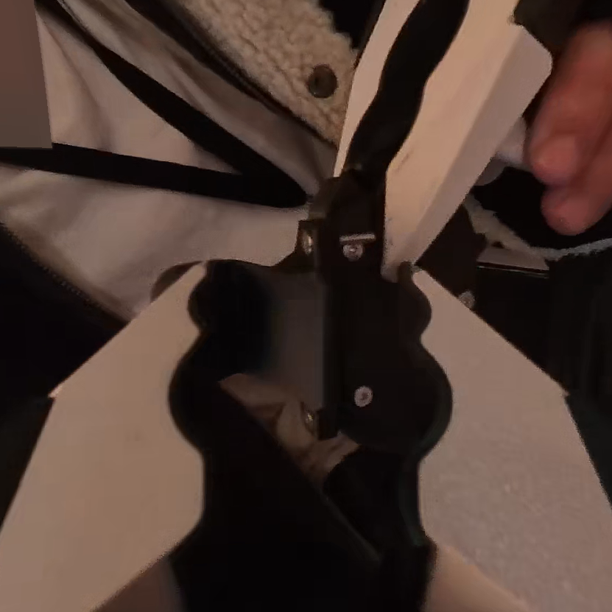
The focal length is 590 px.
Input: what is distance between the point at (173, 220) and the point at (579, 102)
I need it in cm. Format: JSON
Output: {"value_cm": 23.1}
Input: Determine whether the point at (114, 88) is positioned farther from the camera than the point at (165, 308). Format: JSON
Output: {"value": true}
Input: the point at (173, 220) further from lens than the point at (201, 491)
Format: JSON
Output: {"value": true}
